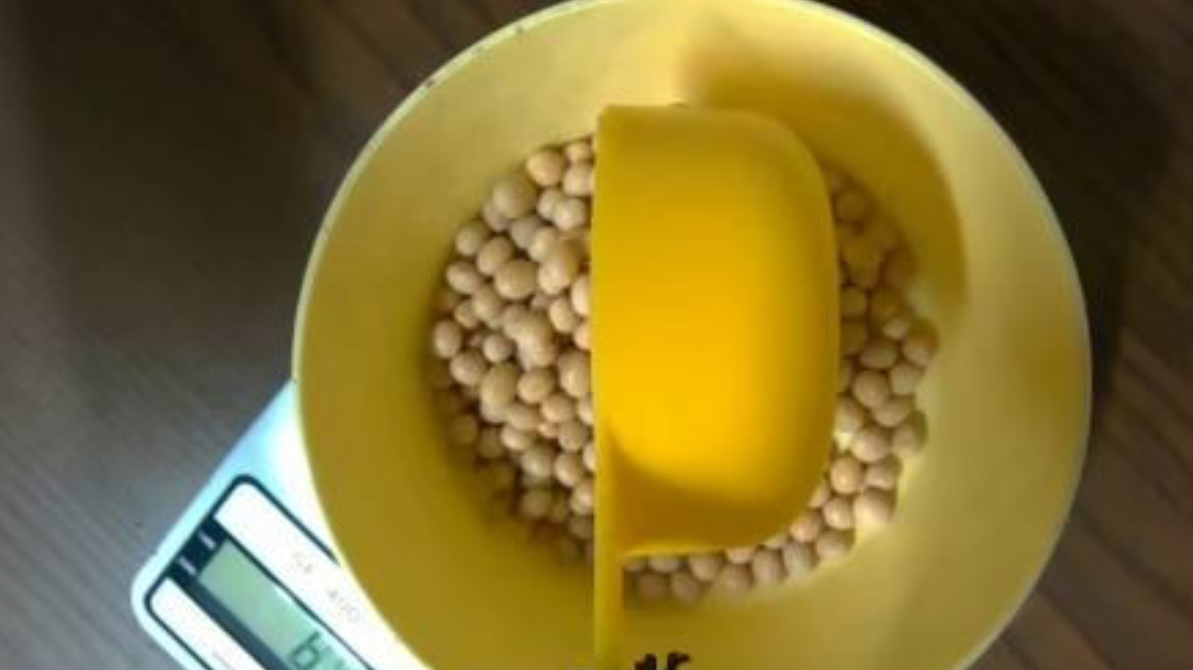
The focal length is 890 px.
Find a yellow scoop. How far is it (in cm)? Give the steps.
Location: (704, 325)
Endpoints: (592, 422), (834, 422)
Span in the image = 834 - 592 = 242 px
Actual span ≈ 2.9 cm
Distance from the camera = focal length * actual span / span in the image = 890 * 2.9 / 242 = 10.7 cm
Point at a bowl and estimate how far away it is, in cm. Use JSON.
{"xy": [1011, 475], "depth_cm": 13.7}
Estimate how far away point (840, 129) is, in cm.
14.5
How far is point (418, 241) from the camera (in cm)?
15.0
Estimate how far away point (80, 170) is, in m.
0.225
